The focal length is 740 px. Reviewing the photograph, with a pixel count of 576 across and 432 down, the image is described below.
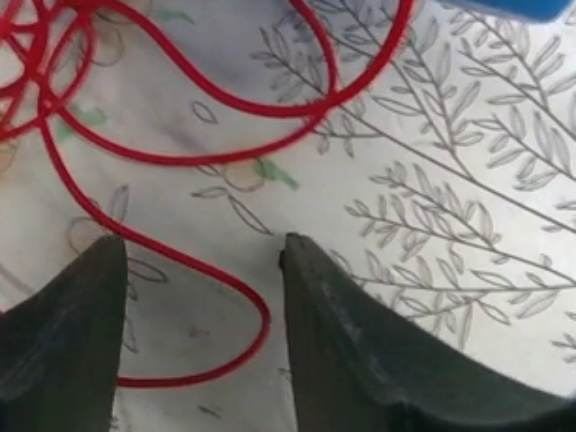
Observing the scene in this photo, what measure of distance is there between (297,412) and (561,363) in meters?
0.062

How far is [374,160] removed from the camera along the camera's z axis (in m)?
0.149

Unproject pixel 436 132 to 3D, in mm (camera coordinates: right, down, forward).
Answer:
(29, -17, 148)

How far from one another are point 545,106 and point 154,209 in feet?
0.262

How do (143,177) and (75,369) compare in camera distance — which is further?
(143,177)

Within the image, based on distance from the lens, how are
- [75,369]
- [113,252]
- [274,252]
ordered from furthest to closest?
[274,252] > [113,252] > [75,369]

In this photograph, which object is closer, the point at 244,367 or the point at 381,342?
the point at 381,342

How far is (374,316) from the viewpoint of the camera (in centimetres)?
10.4

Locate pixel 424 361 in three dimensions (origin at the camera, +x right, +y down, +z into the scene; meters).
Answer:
(0.015, 0.017, 0.088)

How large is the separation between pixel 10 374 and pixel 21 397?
10mm

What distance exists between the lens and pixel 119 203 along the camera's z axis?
153mm

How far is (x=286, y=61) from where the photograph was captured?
0.144 m

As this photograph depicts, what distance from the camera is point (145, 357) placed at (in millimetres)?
162

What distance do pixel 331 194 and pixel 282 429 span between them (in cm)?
5.4

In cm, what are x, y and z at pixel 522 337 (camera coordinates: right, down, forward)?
(4.8, 2.4, 15.9)

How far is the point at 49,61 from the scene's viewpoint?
0.145 metres

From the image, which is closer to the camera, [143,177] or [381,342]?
[381,342]

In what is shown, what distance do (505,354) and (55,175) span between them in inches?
3.97

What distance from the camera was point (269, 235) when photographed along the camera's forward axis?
154 millimetres

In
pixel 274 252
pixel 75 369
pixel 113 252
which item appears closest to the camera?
pixel 75 369

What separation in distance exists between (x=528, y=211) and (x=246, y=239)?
0.056 meters

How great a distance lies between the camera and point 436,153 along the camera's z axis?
14.9 cm

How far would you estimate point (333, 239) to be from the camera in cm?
15.4
